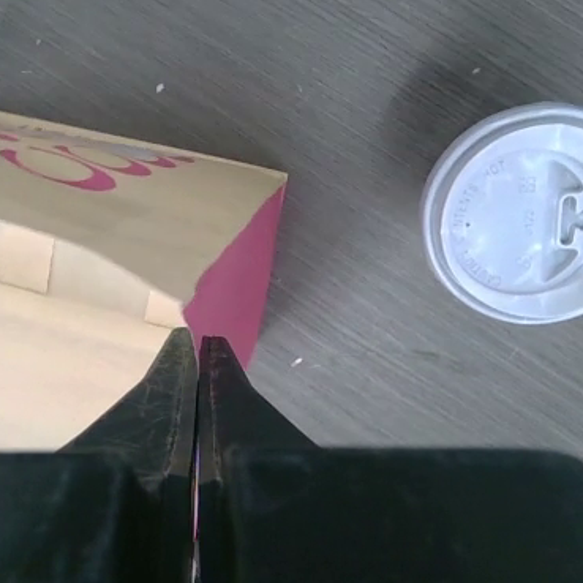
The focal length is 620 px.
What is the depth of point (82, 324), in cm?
37.4
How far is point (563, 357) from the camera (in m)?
0.35
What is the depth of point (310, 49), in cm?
33.8
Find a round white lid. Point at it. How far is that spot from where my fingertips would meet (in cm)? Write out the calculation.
Where the fingertips would meet: at (197, 344), depth ≈ 14.9 cm
Round white lid: at (542, 203), depth ≈ 24.3 cm
Forward = object depth - fingertip depth = 24.3 - 14.9 = 9.4 cm
Right of the fingertips ≈ 13.4 cm
Down from the fingertips ≈ -4.4 cm
Distance = √(forward² + right² + down²) = √(9.4² + 13.4² + (-4.4)²) = 16.9 cm
